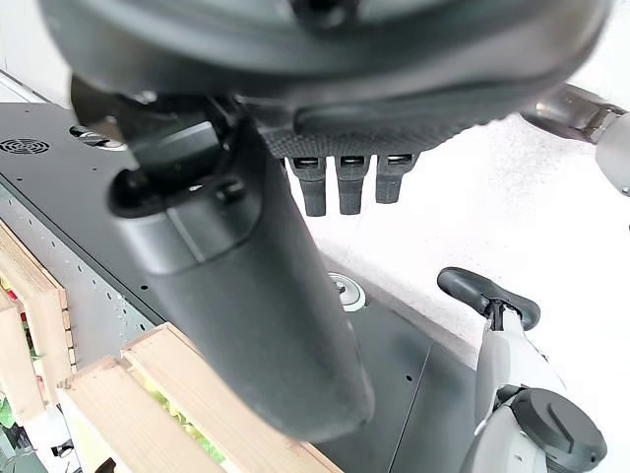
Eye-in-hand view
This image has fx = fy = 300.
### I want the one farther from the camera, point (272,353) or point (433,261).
point (433,261)

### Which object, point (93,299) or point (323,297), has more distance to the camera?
point (93,299)

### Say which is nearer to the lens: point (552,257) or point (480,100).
point (480,100)

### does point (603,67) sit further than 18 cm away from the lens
yes

